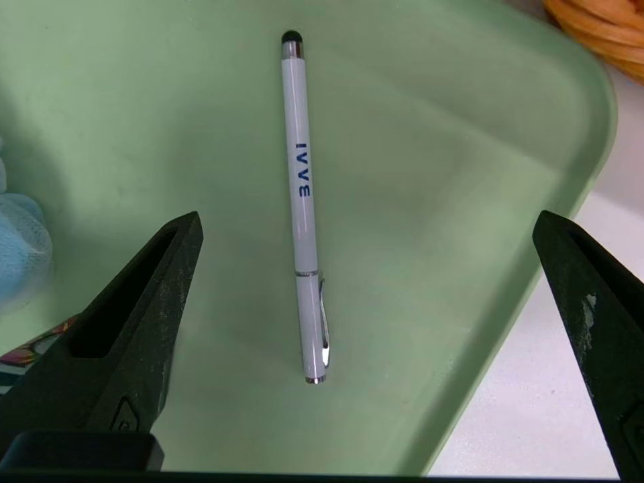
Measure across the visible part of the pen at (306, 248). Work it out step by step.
Physical span ≈ 14.6 cm
Edges: (289, 31), (318, 383)
Apparent span = √((318 − 289)² + (383 − 31)²) = 353 px
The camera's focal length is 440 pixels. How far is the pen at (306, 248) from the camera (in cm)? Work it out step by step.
Depth = focal length × physical span / apparent span = 440 × 14.6 / 353 = 18.2 cm
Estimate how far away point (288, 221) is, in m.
0.182
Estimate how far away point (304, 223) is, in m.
0.180
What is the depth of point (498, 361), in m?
0.194
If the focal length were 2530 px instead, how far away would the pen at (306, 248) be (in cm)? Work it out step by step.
Depth = focal length × physical span / apparent span = 2530 × 14.6 / 353 = 104.6 cm
